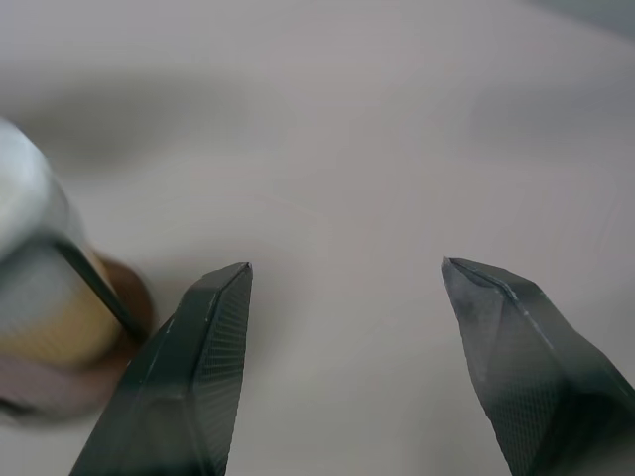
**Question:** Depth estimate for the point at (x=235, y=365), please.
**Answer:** 81 mm

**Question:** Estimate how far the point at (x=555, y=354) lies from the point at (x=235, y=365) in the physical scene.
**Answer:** 58 mm

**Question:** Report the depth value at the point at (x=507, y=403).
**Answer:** 72 mm

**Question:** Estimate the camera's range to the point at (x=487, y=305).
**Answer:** 78 mm

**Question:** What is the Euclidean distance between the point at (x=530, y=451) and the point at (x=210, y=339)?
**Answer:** 58 mm

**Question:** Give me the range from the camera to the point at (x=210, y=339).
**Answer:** 67 mm

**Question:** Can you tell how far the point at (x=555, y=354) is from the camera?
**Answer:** 61 mm

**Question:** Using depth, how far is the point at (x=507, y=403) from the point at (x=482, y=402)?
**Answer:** 10 mm

